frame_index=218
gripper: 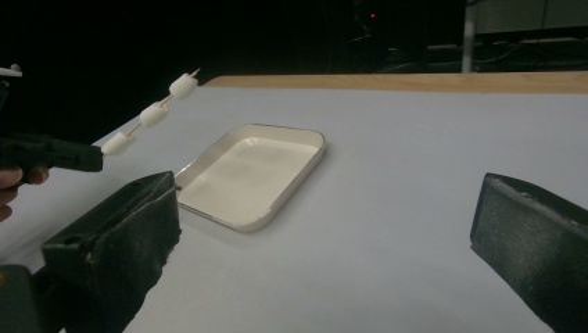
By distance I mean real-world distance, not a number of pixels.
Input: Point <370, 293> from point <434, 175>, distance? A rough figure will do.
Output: 13 cm
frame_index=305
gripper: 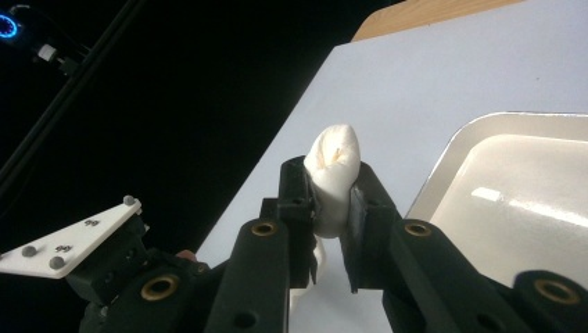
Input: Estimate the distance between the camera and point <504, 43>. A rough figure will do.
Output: 27 cm
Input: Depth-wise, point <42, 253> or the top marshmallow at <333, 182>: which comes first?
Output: The top marshmallow at <333, 182>
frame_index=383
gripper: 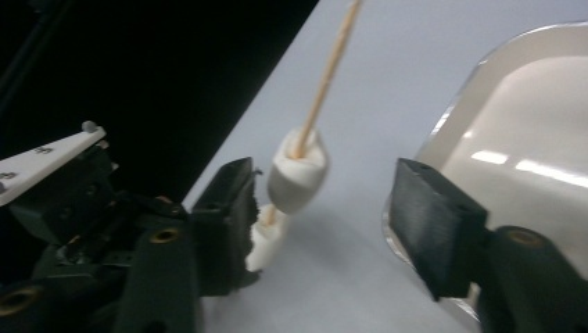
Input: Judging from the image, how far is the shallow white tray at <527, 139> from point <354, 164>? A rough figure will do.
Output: 12 cm
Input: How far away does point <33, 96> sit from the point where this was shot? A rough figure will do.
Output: 82 cm
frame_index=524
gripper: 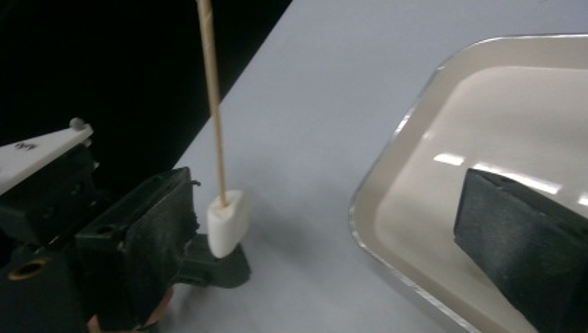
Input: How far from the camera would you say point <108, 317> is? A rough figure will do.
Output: 6 cm
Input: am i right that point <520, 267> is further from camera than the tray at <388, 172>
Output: No
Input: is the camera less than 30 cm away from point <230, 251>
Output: Yes
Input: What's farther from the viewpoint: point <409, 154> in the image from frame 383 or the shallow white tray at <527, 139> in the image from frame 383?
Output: Point <409, 154> in the image from frame 383
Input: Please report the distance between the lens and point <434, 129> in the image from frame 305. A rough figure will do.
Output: 28 cm
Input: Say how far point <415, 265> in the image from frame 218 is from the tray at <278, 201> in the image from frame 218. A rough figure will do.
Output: 12 cm
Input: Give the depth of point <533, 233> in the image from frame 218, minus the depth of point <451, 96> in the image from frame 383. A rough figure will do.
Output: -14 cm
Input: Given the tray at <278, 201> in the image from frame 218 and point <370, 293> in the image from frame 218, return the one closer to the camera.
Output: Point <370, 293> in the image from frame 218
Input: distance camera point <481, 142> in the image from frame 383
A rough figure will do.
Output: 18 cm
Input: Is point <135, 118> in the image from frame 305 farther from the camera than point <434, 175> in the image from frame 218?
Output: Yes
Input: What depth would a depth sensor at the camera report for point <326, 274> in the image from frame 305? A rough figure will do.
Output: 28 cm
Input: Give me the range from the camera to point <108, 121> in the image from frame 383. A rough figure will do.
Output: 87 cm
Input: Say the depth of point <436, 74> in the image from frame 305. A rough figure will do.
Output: 32 cm
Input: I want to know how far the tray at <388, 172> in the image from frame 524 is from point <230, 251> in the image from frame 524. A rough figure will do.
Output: 11 cm
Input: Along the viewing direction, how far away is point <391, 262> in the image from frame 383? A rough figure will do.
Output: 18 cm
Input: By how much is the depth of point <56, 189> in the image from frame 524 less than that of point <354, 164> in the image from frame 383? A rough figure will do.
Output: 9 cm
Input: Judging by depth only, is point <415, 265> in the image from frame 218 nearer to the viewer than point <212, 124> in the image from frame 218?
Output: Yes
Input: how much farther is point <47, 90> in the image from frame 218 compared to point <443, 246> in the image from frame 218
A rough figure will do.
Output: 62 cm
